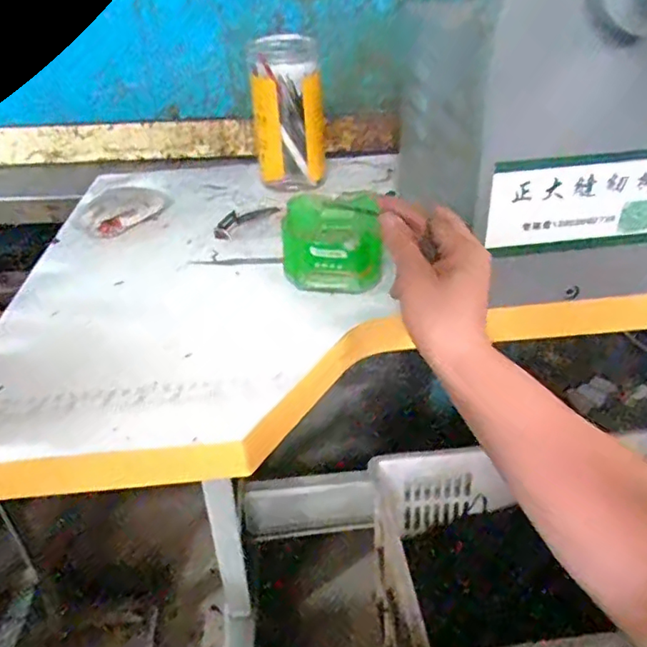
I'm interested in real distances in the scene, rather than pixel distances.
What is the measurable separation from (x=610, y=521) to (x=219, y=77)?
0.83 m

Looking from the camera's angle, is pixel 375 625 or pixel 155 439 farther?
pixel 375 625

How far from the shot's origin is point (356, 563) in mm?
969

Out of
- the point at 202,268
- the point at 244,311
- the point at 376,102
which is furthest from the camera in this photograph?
the point at 376,102

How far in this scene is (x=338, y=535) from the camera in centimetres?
97.4

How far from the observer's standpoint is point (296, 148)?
0.69 m

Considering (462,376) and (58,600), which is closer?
(462,376)

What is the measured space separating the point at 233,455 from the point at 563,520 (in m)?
0.23

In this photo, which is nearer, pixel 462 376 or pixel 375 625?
pixel 462 376

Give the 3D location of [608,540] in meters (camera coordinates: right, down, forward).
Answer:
(0.188, 0.143, 0.375)

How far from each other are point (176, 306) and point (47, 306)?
112mm

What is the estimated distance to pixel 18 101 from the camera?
3.051ft

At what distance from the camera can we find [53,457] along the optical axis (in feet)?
1.22

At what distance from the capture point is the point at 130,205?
645mm

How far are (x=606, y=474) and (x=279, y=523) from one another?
27.26 inches

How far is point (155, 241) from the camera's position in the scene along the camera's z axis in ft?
2.04

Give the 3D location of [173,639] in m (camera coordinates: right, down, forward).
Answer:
(-0.259, 0.544, 0.976)

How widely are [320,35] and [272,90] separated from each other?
28.2cm

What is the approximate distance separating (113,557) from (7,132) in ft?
2.48

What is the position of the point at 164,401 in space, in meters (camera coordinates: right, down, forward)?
(-0.112, 0.055, 0.401)

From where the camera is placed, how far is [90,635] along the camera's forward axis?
0.93m

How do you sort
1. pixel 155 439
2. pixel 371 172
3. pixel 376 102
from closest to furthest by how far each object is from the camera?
pixel 155 439 < pixel 371 172 < pixel 376 102

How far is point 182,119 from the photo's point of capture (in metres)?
0.95
